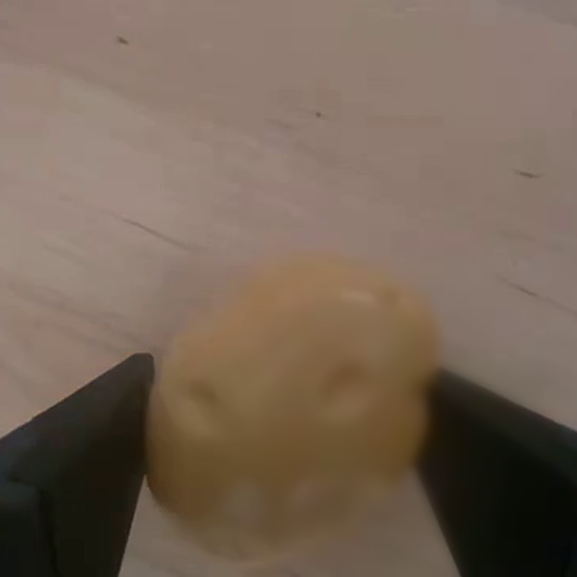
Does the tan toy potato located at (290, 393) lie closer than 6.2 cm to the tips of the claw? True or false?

true

